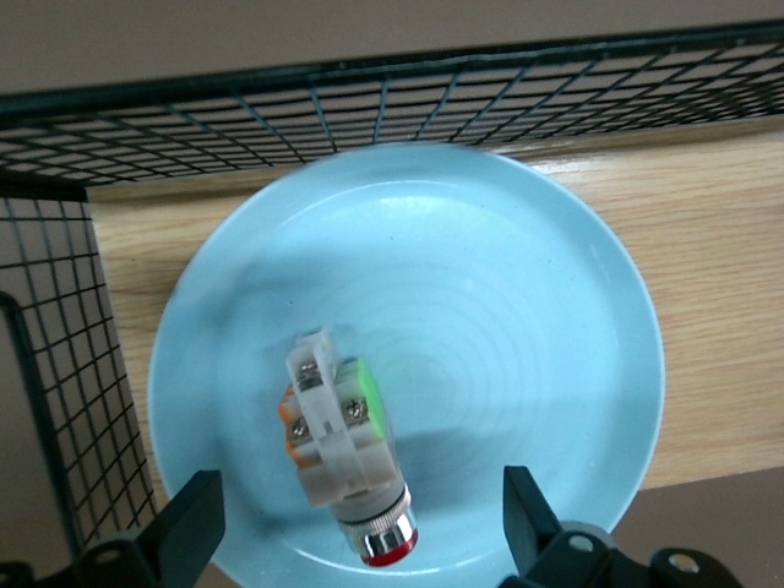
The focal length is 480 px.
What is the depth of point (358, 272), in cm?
17.8
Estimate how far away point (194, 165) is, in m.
0.151
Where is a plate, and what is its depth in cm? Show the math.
Position in the image: (515, 306)
Opposite edges: (151, 366), (664, 366)
Apparent size = 664 - 151 = 513 px
Actual size: about 18.7 cm
Depth = focal length * actual size / apparent size = 480 * 18.7 / 513 = 17.5 cm
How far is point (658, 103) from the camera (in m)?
0.135
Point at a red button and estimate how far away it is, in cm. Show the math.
Position in the image: (348, 447)
Opposite edges: (297, 465), (387, 437)
Apparent size = sqrt((387 - 297)^2 + (465 - 437)^2) = 94 px
Actual size: about 3.1 cm
Depth = focal length * actual size / apparent size = 480 * 3.1 / 94 = 15.8 cm
